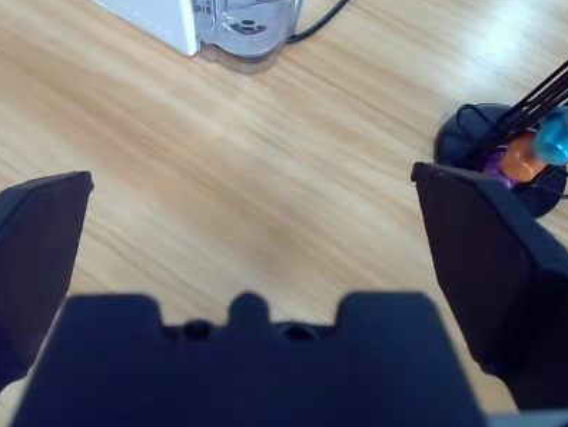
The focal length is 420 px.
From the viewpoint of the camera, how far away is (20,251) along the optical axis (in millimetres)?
85

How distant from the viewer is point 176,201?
0.34 meters

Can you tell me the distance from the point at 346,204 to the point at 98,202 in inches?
8.09

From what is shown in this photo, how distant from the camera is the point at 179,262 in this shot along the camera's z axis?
0.33 metres

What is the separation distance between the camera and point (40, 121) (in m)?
0.35

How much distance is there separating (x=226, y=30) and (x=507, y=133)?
0.759 ft

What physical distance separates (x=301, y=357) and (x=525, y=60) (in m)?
0.46

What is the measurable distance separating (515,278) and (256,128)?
12.16 inches

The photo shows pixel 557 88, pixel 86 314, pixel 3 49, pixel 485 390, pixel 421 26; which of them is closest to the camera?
pixel 86 314

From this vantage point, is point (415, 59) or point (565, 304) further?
point (415, 59)

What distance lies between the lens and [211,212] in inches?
13.59

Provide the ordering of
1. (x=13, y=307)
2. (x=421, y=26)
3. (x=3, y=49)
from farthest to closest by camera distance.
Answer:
(x=421, y=26) > (x=3, y=49) > (x=13, y=307)

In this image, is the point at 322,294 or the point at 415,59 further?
the point at 415,59

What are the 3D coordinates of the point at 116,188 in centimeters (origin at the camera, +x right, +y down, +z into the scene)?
(-13.8, -2.1, 34.3)

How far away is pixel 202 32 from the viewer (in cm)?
35.7

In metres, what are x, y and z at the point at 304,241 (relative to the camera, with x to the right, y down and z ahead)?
(0.016, 0.022, 0.347)

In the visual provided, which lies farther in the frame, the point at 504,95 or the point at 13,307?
the point at 504,95

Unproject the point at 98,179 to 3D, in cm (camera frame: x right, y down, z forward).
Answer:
(-15.5, -2.8, 34.3)

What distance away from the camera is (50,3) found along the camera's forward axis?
387mm

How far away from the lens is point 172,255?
332 millimetres

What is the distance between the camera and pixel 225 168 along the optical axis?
1.174ft

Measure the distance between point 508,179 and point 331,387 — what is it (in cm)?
32.4

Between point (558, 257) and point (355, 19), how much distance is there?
39.1cm
